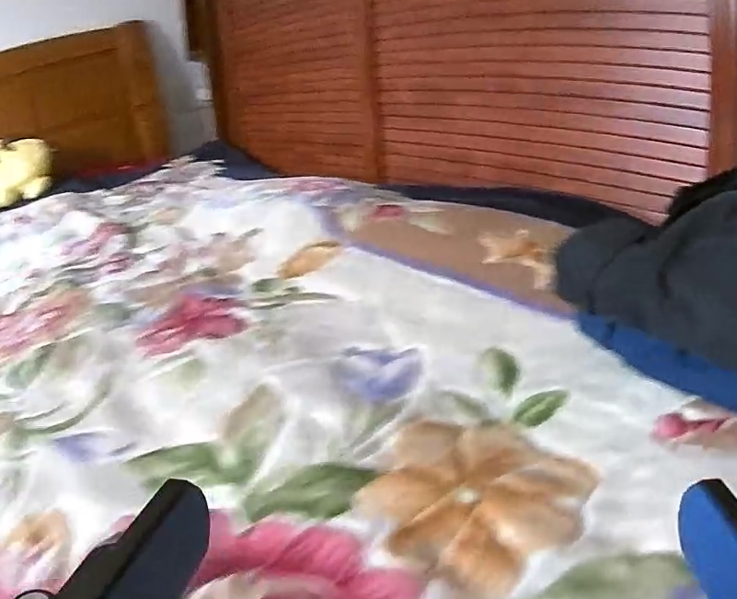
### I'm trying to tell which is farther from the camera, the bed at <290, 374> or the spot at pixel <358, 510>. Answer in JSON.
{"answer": "bed at <290, 374>"}

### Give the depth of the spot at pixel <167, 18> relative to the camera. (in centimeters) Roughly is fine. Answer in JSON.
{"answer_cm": 172}

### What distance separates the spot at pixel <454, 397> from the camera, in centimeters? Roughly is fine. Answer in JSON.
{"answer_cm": 45}

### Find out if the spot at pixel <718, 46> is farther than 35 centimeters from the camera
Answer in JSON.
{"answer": true}

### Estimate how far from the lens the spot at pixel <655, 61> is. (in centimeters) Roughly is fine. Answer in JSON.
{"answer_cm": 61}

